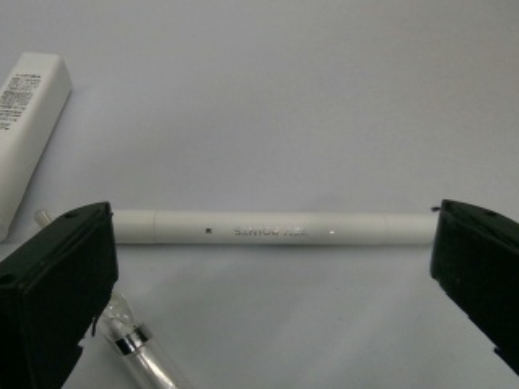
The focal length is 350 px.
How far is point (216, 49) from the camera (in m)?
0.21
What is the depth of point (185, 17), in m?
0.22
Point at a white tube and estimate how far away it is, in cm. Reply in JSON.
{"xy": [2, 146], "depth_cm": 13.2}
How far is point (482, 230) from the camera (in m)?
0.07
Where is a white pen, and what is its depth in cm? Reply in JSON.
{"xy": [274, 229], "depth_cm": 14.0}
